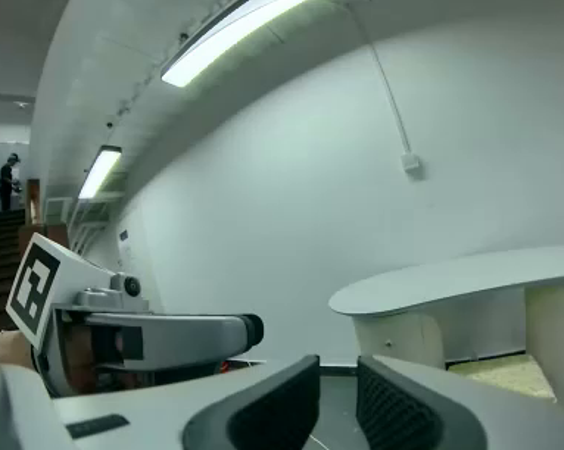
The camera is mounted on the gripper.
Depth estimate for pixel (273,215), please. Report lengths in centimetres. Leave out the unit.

162.9

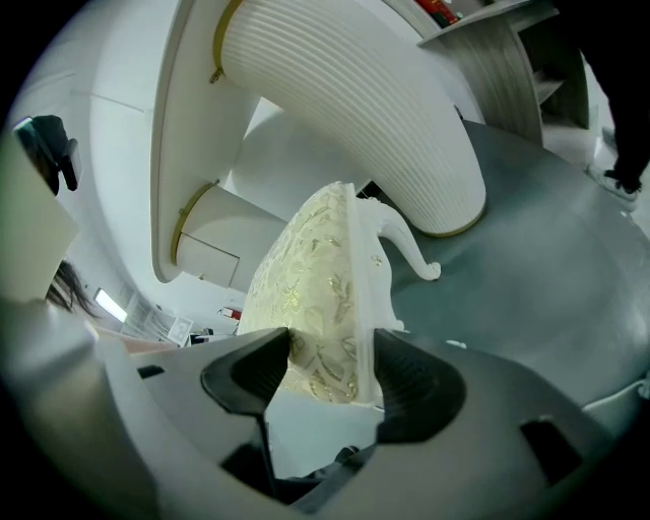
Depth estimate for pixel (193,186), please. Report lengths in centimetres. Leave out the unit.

38.3

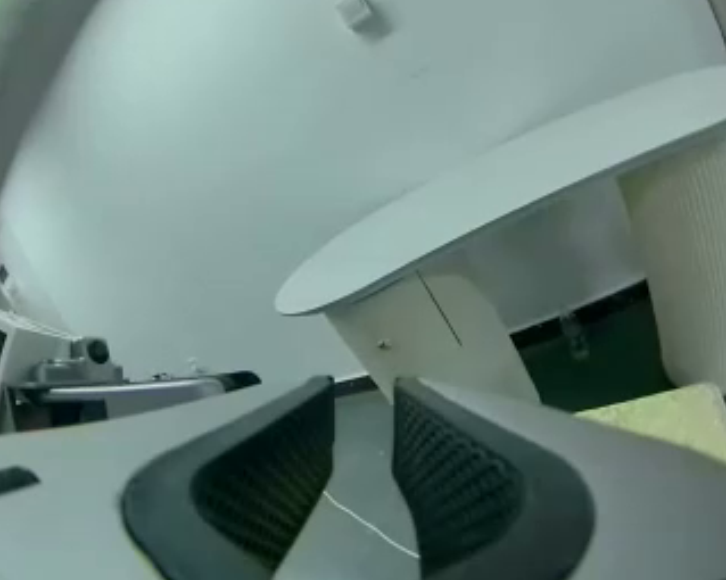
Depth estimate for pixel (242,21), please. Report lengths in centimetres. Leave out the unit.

86.9

